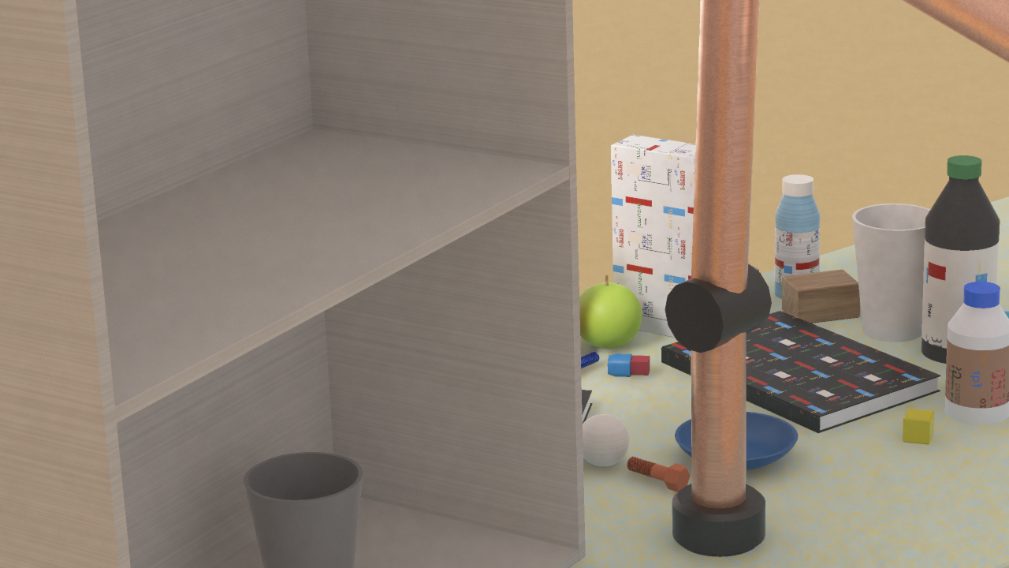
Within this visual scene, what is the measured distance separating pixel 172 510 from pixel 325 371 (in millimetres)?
197

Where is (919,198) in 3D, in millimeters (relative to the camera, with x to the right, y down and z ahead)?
(978, -202, 5522)

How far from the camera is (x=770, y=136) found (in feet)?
19.85

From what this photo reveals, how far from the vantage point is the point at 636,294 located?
7.239 ft

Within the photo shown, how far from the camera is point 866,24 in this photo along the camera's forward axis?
23.413 ft

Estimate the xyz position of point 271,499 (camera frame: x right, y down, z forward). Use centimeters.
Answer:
(-16.4, 15.2, 164.7)

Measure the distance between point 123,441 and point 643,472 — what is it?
462 millimetres

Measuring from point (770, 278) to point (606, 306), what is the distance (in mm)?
262

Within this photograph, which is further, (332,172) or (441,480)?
(441,480)

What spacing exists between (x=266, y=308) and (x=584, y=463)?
1.915ft

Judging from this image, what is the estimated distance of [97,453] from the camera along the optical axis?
1275 mm

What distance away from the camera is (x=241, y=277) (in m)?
1.46

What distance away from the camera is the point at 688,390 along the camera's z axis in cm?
207.5

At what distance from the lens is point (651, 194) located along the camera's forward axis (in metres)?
2.16

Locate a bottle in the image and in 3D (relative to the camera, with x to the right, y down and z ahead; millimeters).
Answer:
(978, 358), at (397, 62, 1964)

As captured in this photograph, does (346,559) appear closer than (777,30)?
Yes

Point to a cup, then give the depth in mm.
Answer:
[891,270], 2138 mm

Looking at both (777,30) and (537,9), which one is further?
(777,30)

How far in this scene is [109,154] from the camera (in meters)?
1.58
